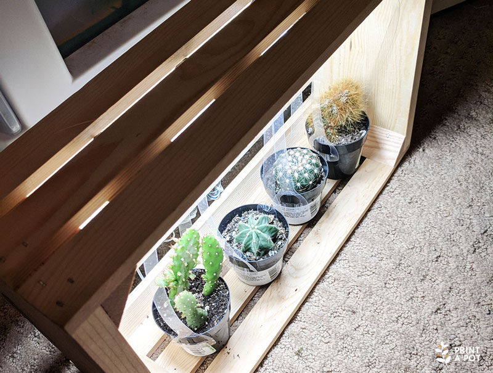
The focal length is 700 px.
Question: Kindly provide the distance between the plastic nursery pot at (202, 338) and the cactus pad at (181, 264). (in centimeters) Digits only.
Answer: 9.1

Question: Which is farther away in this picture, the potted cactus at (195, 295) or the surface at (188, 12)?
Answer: potted cactus at (195, 295)

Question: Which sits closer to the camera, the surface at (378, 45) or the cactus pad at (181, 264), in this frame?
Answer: cactus pad at (181, 264)

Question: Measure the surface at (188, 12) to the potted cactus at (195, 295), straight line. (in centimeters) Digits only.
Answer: 30.2

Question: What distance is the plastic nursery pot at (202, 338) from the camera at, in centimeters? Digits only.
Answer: 73.9

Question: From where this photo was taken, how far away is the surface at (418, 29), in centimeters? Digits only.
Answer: 82.0

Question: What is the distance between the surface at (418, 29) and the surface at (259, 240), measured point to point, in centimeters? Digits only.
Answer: 30.8

